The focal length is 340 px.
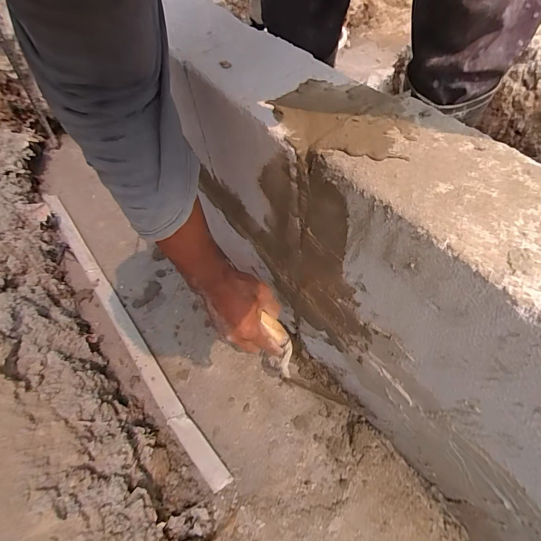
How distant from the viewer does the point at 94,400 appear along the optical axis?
1.520 feet

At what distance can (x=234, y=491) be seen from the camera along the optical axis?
1.583 feet

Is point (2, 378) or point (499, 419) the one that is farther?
point (2, 378)

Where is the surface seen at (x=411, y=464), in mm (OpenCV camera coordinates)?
(183, 252, 445)

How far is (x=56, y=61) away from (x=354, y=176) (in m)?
0.21

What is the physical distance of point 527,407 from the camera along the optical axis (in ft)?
0.67

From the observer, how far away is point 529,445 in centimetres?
22.3

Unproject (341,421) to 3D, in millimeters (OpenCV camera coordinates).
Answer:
(108, 231, 523)

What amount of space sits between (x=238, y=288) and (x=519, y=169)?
0.970 ft

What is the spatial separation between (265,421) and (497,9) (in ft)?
1.91

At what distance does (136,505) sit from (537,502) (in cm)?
39.3

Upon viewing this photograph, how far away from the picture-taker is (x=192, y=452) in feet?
1.63

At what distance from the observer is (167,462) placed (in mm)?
497

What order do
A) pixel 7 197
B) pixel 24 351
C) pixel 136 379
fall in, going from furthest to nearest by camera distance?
pixel 7 197 → pixel 136 379 → pixel 24 351

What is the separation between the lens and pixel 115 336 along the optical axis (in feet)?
2.08

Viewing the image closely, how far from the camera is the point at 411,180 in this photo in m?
0.22

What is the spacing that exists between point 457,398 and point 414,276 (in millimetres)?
111

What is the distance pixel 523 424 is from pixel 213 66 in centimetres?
38.2

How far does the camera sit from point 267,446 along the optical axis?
0.52 meters

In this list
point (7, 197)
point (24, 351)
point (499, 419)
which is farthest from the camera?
point (7, 197)

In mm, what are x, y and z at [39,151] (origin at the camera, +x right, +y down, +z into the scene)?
(-590, -304, 876)

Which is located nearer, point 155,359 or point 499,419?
point 499,419
